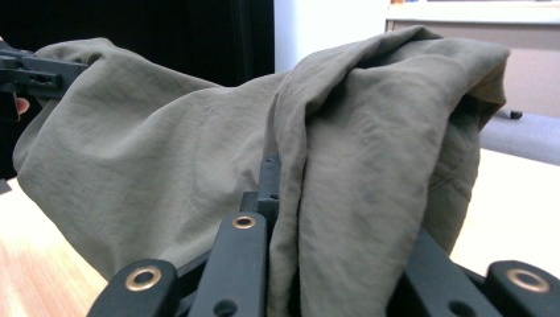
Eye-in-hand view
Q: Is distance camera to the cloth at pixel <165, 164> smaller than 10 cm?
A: No.
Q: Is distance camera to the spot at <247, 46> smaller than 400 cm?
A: Yes.
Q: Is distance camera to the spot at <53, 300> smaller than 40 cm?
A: Yes.
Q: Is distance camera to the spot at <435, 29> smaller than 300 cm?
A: Yes.
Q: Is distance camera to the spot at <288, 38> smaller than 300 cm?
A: Yes.
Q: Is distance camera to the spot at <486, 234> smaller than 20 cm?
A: No.
